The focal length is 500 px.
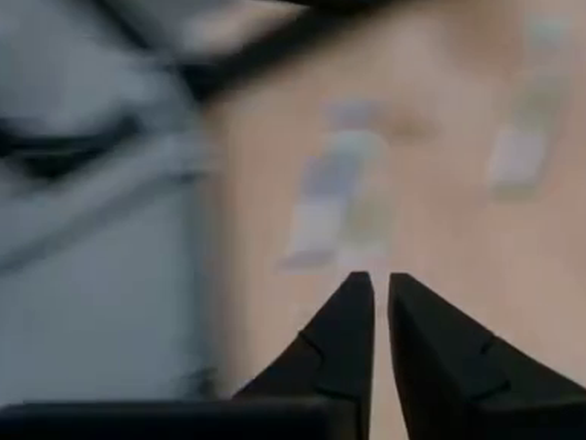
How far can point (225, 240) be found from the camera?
1.610 ft

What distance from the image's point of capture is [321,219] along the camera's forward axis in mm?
446

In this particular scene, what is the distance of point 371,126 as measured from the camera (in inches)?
18.53

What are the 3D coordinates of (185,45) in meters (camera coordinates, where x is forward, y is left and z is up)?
(0.664, 0.141, 0.232)

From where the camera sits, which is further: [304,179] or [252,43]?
[252,43]

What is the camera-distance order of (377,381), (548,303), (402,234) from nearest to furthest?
(548,303), (377,381), (402,234)

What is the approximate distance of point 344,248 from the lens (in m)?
0.419

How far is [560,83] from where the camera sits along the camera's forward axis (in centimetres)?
39.2

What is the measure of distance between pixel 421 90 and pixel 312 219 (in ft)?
0.531

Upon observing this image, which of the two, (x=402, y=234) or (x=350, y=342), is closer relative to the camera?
(x=350, y=342)

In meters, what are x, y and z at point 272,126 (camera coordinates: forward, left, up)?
(0.539, 0.021, 0.102)

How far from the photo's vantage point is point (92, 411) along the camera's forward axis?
0.036 m

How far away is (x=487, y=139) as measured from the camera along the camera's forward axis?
1.315 feet

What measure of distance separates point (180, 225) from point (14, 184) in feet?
1.071

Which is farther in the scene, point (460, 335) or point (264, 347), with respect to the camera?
point (264, 347)

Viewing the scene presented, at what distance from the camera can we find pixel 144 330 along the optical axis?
0.477m

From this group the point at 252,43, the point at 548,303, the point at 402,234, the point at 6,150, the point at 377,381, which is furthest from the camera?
the point at 6,150

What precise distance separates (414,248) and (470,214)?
0.051m

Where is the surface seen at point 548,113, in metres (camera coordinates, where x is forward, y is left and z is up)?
(0.384, -0.209, 0.087)

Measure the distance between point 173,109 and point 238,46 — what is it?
4.40 inches

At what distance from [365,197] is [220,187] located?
172 mm

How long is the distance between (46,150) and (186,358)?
0.402m

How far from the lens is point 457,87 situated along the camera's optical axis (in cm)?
44.3
